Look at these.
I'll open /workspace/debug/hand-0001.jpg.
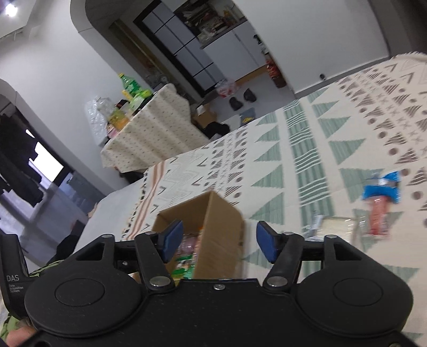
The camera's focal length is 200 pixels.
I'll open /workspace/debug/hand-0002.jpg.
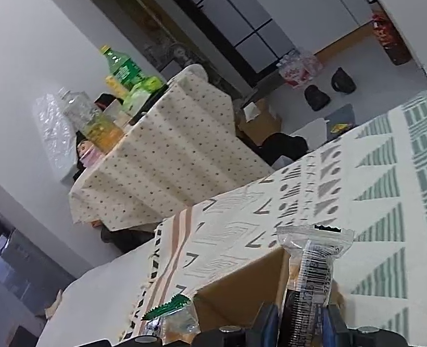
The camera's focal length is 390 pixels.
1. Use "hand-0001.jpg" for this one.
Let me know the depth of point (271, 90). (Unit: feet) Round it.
Approx. 6ft.
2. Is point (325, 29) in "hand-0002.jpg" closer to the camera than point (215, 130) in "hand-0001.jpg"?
No.
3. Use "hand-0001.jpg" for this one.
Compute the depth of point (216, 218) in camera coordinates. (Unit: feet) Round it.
Approx. 1ft.
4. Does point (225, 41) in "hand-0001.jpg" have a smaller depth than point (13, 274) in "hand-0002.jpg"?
Yes.
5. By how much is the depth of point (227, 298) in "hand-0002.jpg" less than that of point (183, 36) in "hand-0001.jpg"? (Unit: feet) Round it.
7ft.
